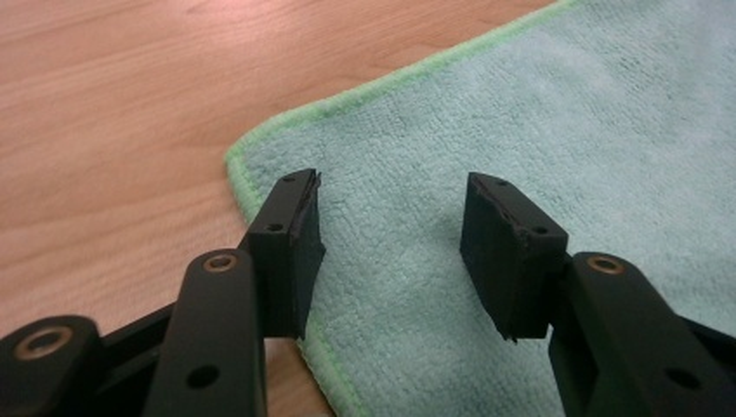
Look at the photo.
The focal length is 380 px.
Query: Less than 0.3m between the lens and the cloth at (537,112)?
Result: yes
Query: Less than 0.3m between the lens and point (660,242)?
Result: yes
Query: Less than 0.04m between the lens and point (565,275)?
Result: no
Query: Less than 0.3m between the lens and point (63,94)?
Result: yes
